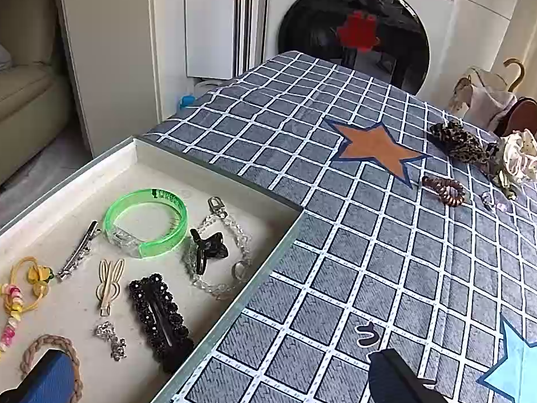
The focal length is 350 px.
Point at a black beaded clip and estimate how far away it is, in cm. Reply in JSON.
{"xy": [158, 313], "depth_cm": 25.8}
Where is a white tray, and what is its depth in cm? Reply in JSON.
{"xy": [126, 393], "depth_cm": 22.5}
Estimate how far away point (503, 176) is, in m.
0.385
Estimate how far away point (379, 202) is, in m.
0.355
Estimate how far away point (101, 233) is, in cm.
31.6
